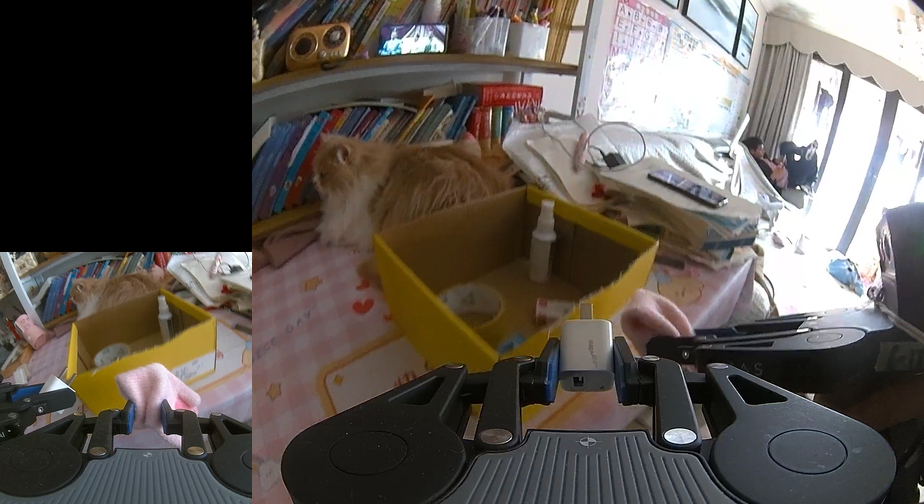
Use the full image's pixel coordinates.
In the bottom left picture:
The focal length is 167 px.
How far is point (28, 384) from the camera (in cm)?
44.1
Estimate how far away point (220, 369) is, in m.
0.309
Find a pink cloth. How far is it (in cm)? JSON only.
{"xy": [156, 387], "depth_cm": 14.1}
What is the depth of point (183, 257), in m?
0.572
